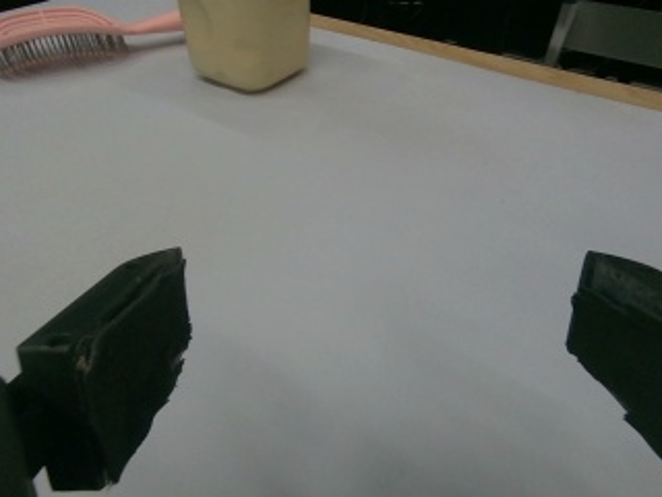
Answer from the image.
The distance between the lens and the surface at (11, 235) is 0.237 m.
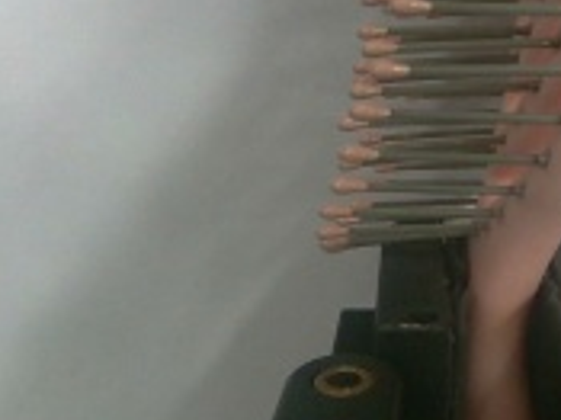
The distance between the lens and the surface at (97, 392) is 0.127 m.
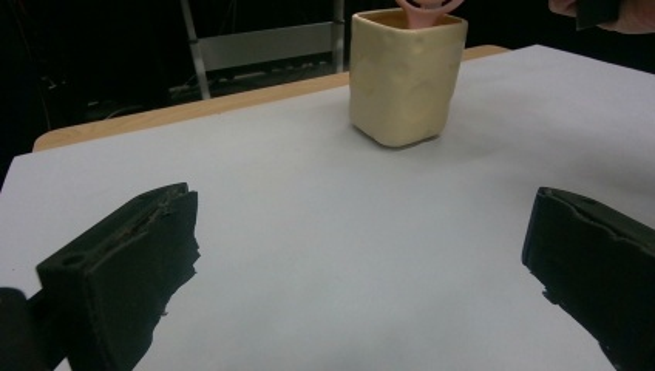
The distance between the lens and the surface at (119, 172) is 0.301 m.
